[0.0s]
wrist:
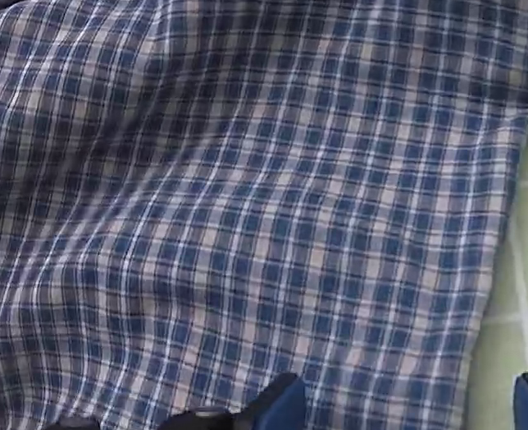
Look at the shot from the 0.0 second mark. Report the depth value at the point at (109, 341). Approximately 17.4 centimeters
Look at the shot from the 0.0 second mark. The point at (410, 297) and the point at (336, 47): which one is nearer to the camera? The point at (410, 297)
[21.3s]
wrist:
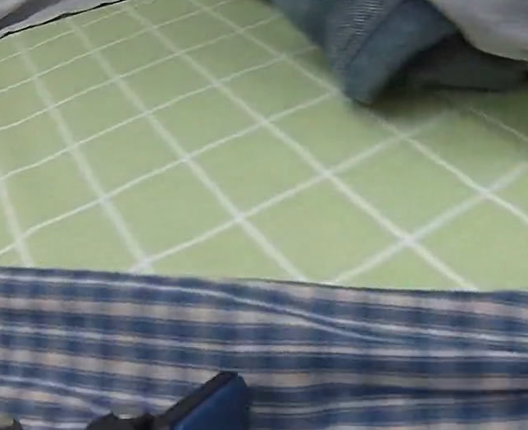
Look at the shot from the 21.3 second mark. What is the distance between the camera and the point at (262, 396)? Approximately 15.8 centimeters
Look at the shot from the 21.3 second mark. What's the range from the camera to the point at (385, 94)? Approximately 27.1 centimeters
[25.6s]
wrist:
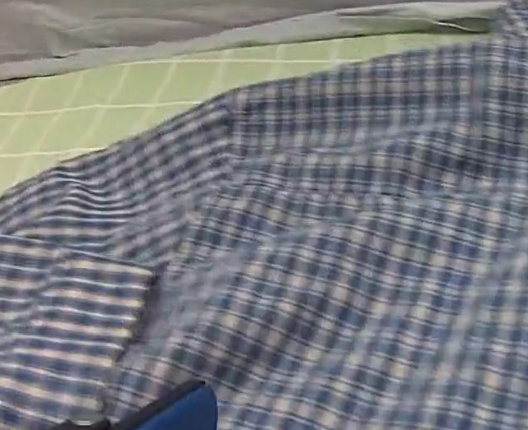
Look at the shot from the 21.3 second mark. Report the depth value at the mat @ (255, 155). Approximately 24.8 centimeters
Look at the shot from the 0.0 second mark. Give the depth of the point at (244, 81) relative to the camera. Approximately 20.8 centimeters
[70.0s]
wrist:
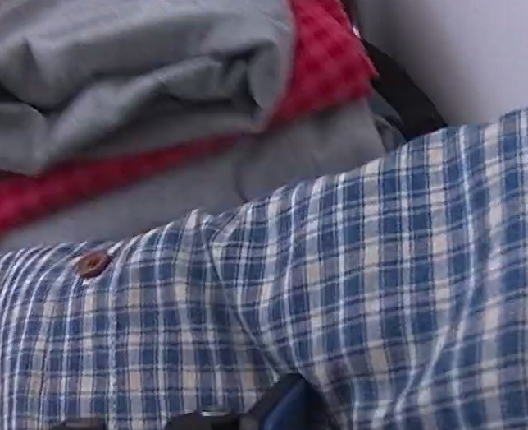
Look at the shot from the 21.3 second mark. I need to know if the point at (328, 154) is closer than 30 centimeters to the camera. Yes
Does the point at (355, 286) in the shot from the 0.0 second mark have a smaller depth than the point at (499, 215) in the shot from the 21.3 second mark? Yes
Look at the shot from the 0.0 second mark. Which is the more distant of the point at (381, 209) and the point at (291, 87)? The point at (291, 87)
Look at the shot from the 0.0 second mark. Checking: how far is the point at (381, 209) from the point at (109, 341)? Approximately 8.8 centimeters
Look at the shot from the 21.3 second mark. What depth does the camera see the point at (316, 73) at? Approximately 29.3 centimeters
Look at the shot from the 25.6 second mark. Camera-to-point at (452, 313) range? Approximately 21.5 centimeters
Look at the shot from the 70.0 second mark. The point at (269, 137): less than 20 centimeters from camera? No
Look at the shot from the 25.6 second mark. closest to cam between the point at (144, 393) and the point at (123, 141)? The point at (144, 393)
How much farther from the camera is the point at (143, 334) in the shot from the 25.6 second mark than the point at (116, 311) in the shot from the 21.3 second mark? 5.6 centimeters
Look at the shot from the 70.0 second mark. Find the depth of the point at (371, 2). Approximately 49.8 centimeters
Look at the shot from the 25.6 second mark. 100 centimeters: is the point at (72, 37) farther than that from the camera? No
